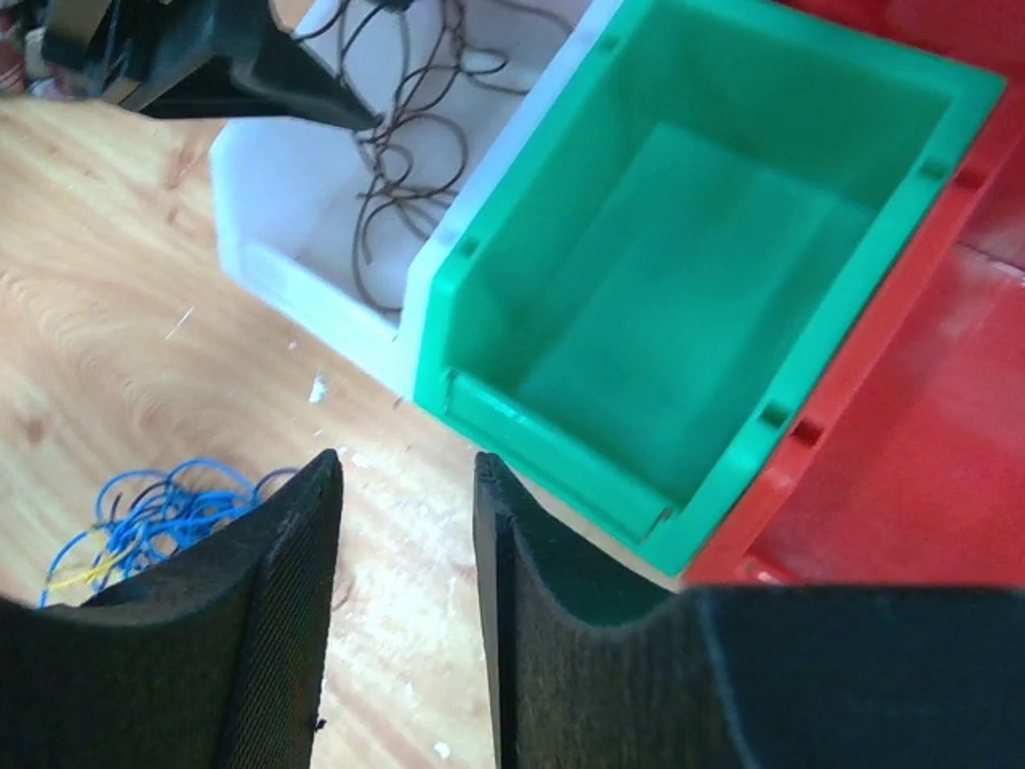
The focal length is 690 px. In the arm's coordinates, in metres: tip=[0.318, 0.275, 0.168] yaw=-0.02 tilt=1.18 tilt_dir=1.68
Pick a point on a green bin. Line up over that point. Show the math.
Green bin: pixel (676, 249)
Spot straight below the gripper: (524, 528)
Error right in the picture ≈ 0.071 m
Error up in the picture ≈ 0.116 m
Picture right, in the arm's axes = (cos(yaw), sin(yaw)) = (cos(-0.02), sin(-0.02)) = (1.000, -0.020)
Picture up, in the arm's axes = (-sin(yaw), cos(yaw)) = (0.020, 1.000)
Move = error right × picture right + error up × picture up = 0.071 × (1.000, -0.020) + 0.116 × (0.020, 1.000) = (0.073, 0.115) m
New position = tip + move = (0.318, 0.275) + (0.073, 0.115) = (0.391, 0.390) m
Length of the move = √(0.073² + 0.115²) = 0.136 m
Lined up to begin with (within 0.02 m)? 0.136 ≥ 0.02, so no
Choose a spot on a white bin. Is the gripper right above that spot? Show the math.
White bin: pixel (290, 175)
Spot straight below the gripper: (524, 528)
Error right in the picture ≈ -0.096 m
Error up in the picture ≈ 0.156 m
Picture right, in the arm's axes = (cos(yaw), sin(yaw)) = (cos(-0.02), sin(-0.02)) = (1.000, -0.020)
Picture up, in the arm's axes = (-sin(yaw), cos(yaw)) = (0.020, 1.000)
Move = error right × picture right + error up × picture up = -0.096 × (1.000, -0.020) + 0.156 × (0.020, 1.000) = (-0.093, 0.158) m
New position = tip + move = (0.318, 0.275) + (-0.093, 0.158) = (0.225, 0.433) m
Length of the move = √((-0.093)² + 0.158²) = 0.183 m
Lined up (within 0.02 m)? 0.183 ≥ 0.02, so no
